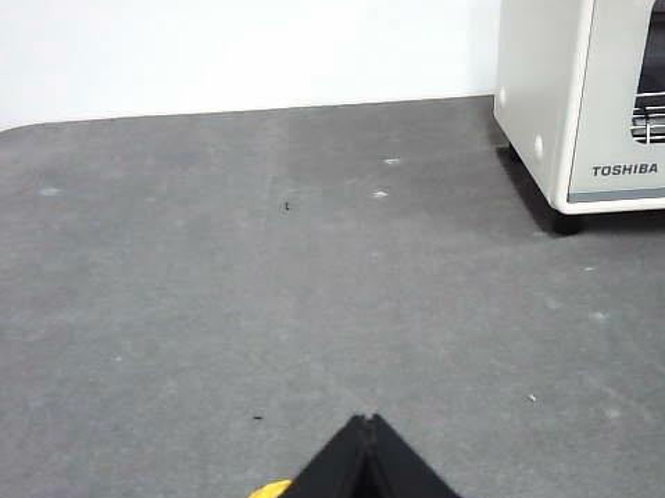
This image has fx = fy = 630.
What is the lateral distance, with direction, from the gripper tips to the oven located at (654, 88)? (Unit: centimetres)
Answer:
16.5 cm right.
How far forward is the oven located at (654, 88), measured from the fingertips along where the gripper points? (Unit: centimetres)
Answer:
Roughly 28.2 cm ahead of the tips.
Tell me whether the oven located at (654, 88) is above or below the gripper axis in the wrist view, and how far. (Unit: centimetres)
Answer:
6.3 cm up relative to the gripper axis.
